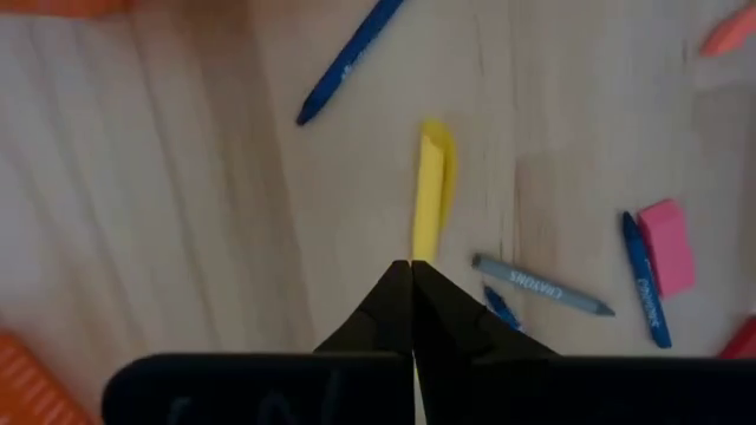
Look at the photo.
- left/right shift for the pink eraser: Right 14.2 cm.
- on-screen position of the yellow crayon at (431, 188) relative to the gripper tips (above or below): Above.
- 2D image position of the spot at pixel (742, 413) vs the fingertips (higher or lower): Lower.
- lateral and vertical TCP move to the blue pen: Left 2.4 cm, then up 6.0 cm.
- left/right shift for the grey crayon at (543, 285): Right 7.4 cm.
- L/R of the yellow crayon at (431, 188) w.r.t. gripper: Right.
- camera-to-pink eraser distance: 20.0 cm.
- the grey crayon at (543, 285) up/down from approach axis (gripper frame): Down 4.5 cm.
